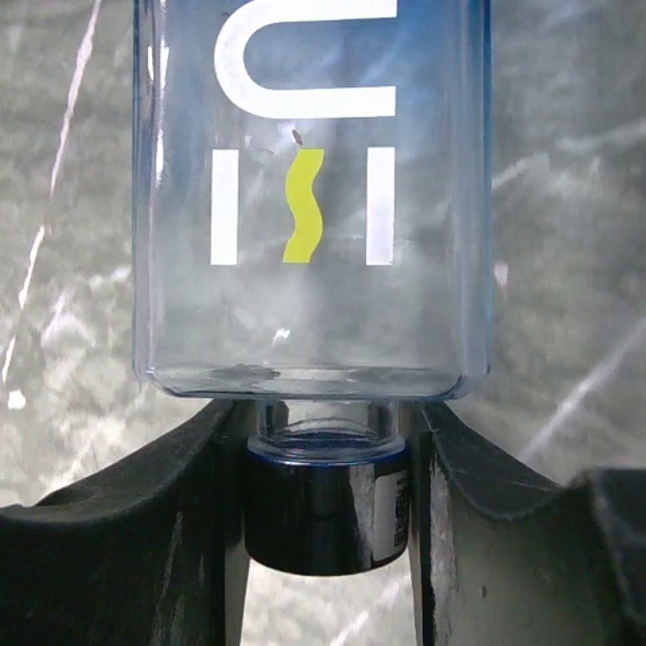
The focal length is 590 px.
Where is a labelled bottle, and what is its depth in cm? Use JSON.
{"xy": [312, 100], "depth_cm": 9.0}
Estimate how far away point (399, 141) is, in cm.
8.9
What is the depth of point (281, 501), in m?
0.100
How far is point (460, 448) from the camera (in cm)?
9.5
